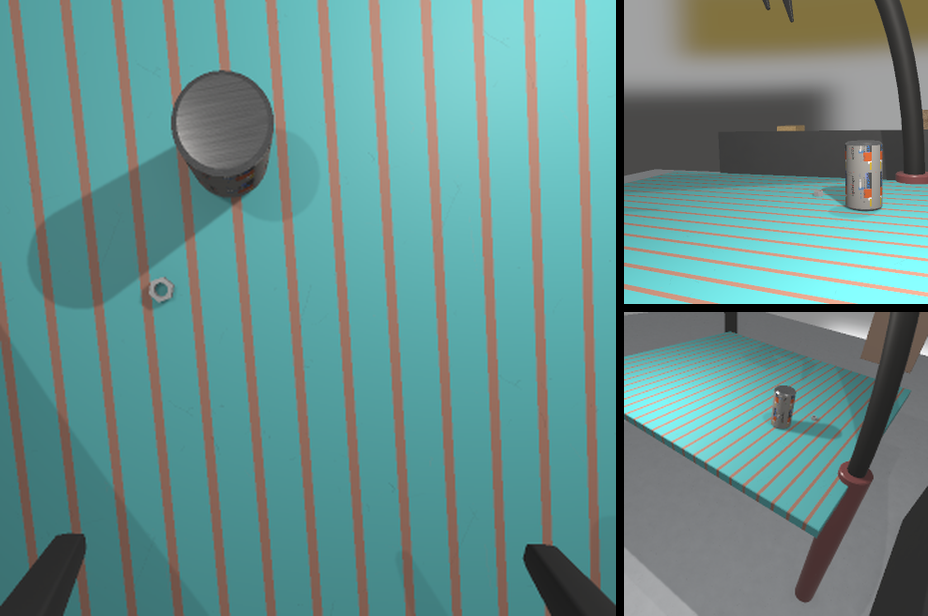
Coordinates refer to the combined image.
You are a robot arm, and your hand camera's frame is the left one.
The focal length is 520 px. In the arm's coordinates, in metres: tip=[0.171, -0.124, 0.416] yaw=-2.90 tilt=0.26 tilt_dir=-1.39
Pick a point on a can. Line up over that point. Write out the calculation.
Can: at (225, 132)
Going straight down, the gripper lands at: (262, 327)
Offset right in the image ≈ -0.028 m
Offset up in the image ≈ 0.140 m
Image right, in the arm's axes = (cos(yaw), sin(yaw)) = (cos(-2.90), sin(-2.90)) = (-0.971, -0.239)
Image up, in the arm's axes = (-sin(yaw), cos(yaw)) = (0.239, -0.971)
Move = offset right × image right + offset up × image up = -0.028 × (-0.971, -0.239) + 0.140 × (0.239, -0.971) = (0.061, -0.129) m
New position = tip + move = (0.171, -0.124) + (0.061, -0.129) = (0.232, -0.253) m
Distance to move = √(0.061² + (-0.129)²) = 0.143 m
Already lined up (within 0.02 m)? 0.143 ≥ 0.02, so no
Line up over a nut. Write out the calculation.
Nut: at (152, 289)
Going straight down, the gripper lands at: (262, 327)
Offset right in the image ≈ -0.096 m
Offset up in the image ≈ 0.033 m
Image right, in the arm's axes = (cos(yaw), sin(yaw)) = (cos(-2.90), sin(-2.90)) = (-0.971, -0.239)
Image up, in the arm's axes = (-sin(yaw), cos(yaw)) = (0.239, -0.971)
Move = offset right × image right + offset up × image up = -0.096 × (-0.971, -0.239) + 0.033 × (0.239, -0.971) = (0.101, -0.009) m
New position = tip + move = (0.171, -0.124) + (0.101, -0.009) = (0.272, -0.133) m
Distance to move = √(0.101² + (-0.009)²) = 0.101 m
Already lined up (within 0.02 m)? 0.101 ≥ 0.02, so no
